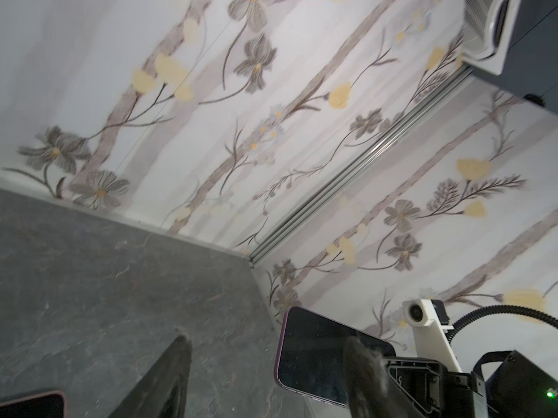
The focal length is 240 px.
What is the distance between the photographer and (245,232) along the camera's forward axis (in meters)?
0.878

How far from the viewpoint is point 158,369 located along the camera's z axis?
71mm

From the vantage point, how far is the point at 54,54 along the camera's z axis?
342 mm

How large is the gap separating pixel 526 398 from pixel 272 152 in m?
0.610

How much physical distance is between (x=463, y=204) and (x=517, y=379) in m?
0.525

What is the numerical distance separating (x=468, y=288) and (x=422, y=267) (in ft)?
0.355

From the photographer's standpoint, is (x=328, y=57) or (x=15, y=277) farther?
(x=328, y=57)

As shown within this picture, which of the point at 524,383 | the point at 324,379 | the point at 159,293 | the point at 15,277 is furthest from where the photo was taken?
the point at 159,293

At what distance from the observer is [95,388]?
31.8 cm

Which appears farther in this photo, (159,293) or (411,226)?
(411,226)

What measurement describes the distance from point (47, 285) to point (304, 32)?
2.046 ft

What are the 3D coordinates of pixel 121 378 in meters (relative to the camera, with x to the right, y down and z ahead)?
(-0.237, 0.236, 0.349)

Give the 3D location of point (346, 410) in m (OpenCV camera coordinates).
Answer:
(0.022, 0.062, 0.081)

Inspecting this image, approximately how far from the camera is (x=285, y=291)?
2.934 feet

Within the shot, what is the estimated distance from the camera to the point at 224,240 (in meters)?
0.849

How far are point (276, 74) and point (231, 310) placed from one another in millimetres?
564

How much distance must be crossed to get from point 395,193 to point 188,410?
76.2 centimetres

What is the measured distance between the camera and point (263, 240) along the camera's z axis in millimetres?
977

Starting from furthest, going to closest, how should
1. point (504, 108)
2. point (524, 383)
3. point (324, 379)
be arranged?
1. point (504, 108)
2. point (524, 383)
3. point (324, 379)

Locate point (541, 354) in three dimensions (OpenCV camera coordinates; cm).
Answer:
(57.2, 29.7, 55.7)

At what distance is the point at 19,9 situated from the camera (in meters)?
0.299

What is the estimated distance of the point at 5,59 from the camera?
12.61 inches
